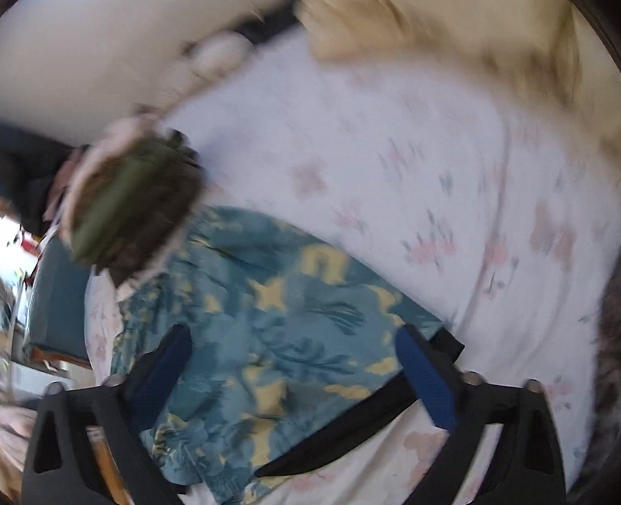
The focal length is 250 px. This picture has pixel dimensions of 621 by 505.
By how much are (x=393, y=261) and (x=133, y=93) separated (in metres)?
1.550

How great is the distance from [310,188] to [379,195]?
0.091 metres

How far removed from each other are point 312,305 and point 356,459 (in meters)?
0.156

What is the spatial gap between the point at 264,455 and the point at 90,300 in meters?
0.653

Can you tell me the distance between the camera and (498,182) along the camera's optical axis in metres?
0.195

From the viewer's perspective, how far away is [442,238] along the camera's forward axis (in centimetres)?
20.9

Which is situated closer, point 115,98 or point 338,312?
point 338,312

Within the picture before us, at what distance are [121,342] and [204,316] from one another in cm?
23.4

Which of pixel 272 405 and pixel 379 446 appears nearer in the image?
pixel 379 446

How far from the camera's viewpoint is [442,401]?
66mm

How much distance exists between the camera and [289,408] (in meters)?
0.207

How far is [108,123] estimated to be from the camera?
0.947 m

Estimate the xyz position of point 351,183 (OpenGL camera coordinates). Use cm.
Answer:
(4.8, 8.0, -28.5)

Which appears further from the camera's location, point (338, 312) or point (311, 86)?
point (311, 86)

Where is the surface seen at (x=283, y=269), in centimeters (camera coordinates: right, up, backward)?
(-2.8, -1.8, -26.7)

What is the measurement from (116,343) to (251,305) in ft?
1.160

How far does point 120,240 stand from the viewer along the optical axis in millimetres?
365

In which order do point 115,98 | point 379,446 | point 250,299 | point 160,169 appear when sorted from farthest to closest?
point 115,98, point 160,169, point 250,299, point 379,446

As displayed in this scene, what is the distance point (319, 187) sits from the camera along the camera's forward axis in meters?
0.305

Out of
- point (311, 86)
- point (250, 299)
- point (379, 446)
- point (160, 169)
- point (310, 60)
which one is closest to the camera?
point (379, 446)

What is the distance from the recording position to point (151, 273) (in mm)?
420

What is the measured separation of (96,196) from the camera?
1.077 feet

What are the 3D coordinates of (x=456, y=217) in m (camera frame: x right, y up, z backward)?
(0.138, 0.033, -0.209)
